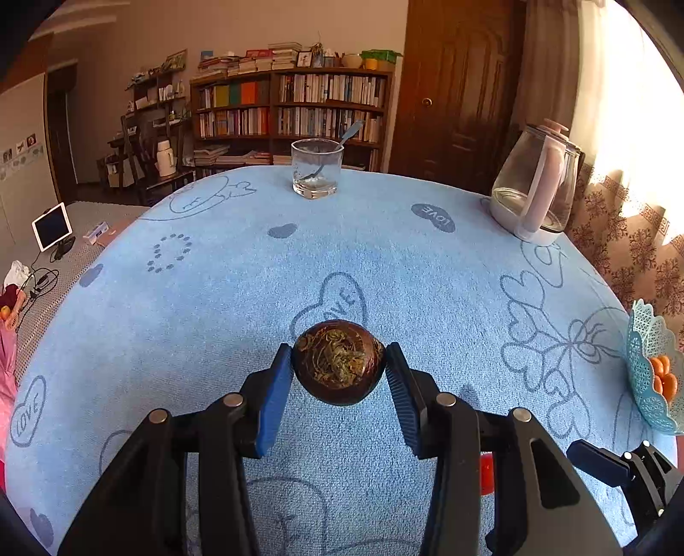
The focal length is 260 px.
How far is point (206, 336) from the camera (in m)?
0.177
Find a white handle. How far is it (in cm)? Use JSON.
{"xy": [537, 193], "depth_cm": 26.4}
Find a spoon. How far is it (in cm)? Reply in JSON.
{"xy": [350, 132], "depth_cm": 29.9}
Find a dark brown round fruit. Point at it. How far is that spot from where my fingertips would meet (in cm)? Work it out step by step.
Where the fingertips would meet: at (339, 350), depth ≈ 13.1 cm
Dark brown round fruit: at (339, 362), depth ≈ 10.6 cm
Forward = object depth - fingertip depth = 10.6 - 13.1 = -2.5 cm
Right of the fingertips ≈ 0.0 cm
Down from the fingertips ≈ -0.2 cm
Straight-line distance = √(forward² + right² + down²) = √((-2.5)² + 0.0² + (-0.2)²) = 2.5 cm
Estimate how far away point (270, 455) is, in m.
0.123
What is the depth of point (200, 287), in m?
0.211
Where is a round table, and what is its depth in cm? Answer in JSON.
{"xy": [214, 300], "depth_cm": 20.3}
